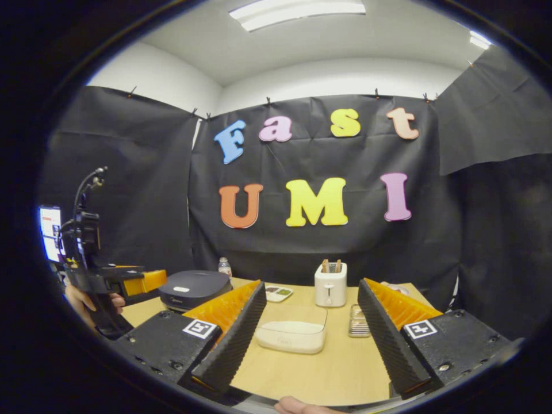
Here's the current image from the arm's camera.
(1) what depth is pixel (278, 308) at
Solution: 620 mm
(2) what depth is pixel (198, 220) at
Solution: 1294 mm
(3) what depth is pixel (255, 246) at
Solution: 1148 mm
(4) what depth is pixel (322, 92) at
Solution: 1240 mm
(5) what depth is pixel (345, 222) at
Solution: 985 mm
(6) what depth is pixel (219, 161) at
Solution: 1311 mm
